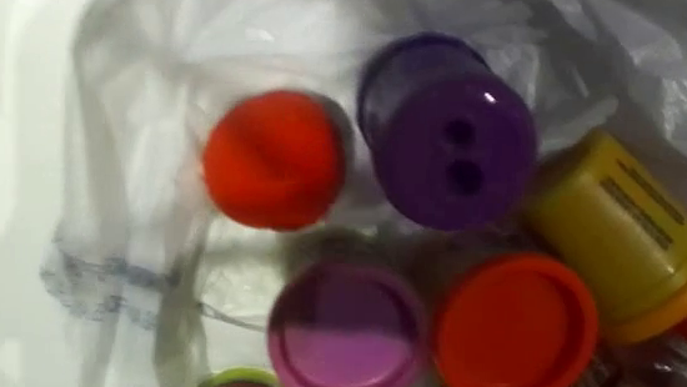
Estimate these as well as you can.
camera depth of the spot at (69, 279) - 0.33 meters
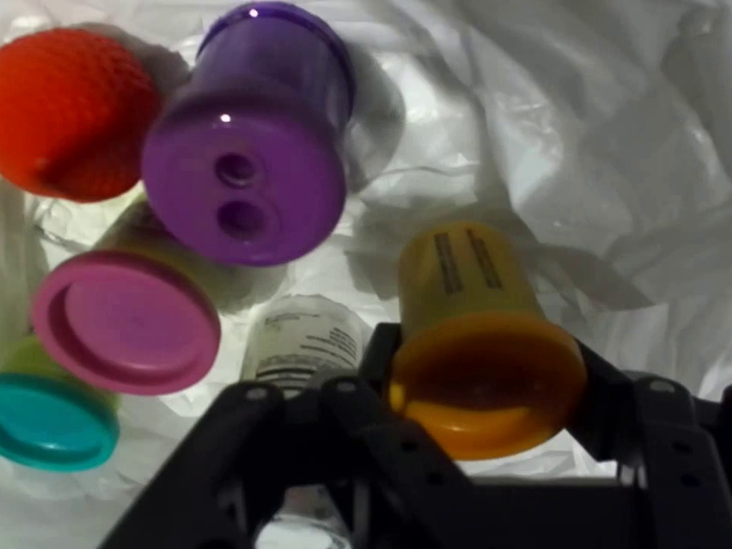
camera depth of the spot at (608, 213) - 0.16 meters
